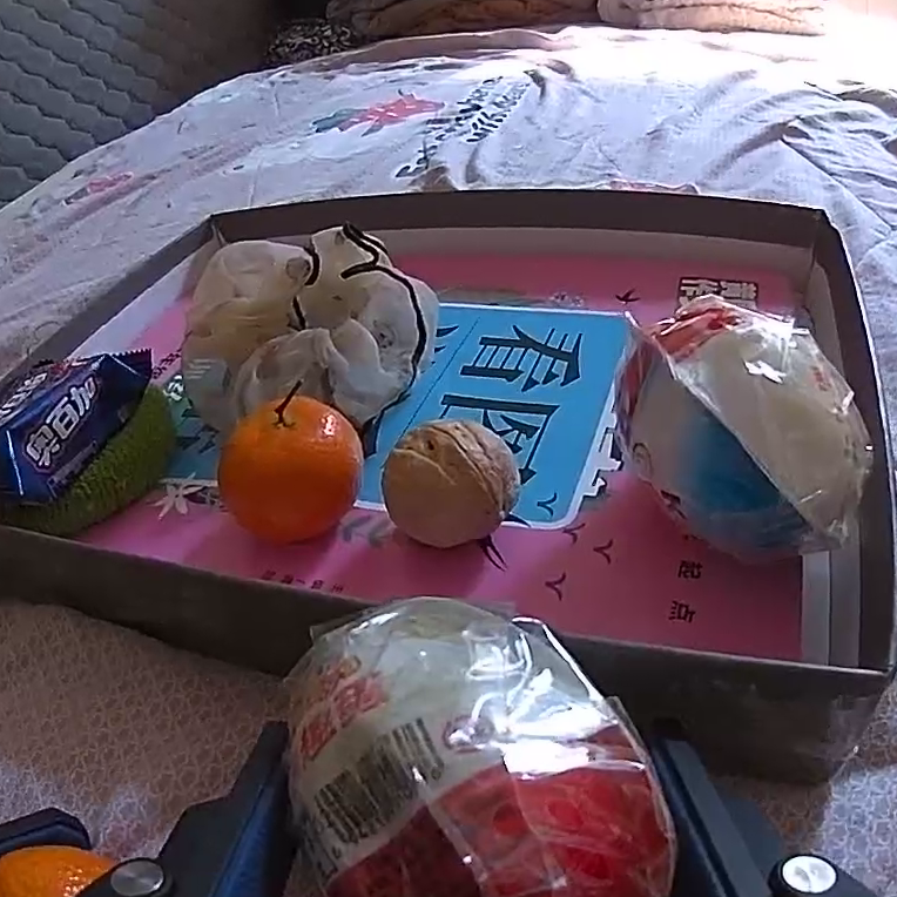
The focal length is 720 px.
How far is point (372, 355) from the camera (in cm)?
20.7
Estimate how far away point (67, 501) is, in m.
0.197
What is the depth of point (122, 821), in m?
0.131
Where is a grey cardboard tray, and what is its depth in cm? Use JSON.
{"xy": [877, 481], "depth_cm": 13.6}
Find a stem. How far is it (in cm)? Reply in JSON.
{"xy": [285, 410], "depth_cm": 17.7}
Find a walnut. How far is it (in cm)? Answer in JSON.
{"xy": [451, 484], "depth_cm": 16.1}
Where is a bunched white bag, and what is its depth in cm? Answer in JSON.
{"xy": [308, 329], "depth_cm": 21.3}
